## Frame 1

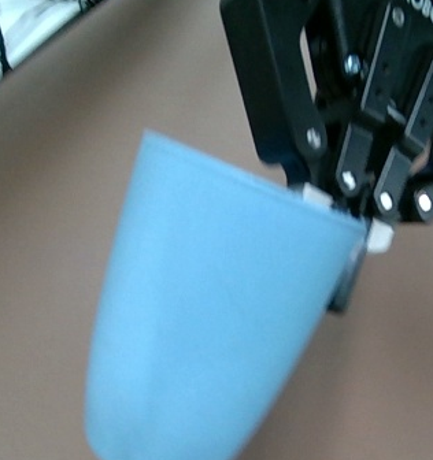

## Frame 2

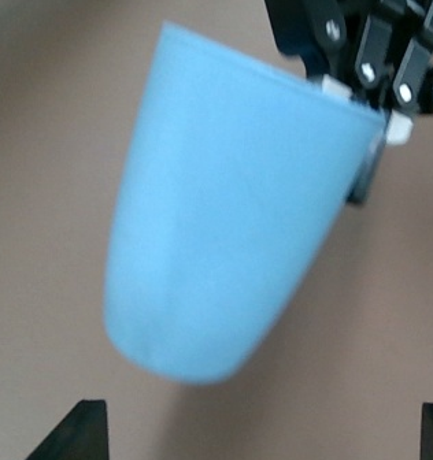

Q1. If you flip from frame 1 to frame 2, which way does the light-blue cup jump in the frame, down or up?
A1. up

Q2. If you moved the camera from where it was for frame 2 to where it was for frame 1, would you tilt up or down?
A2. up

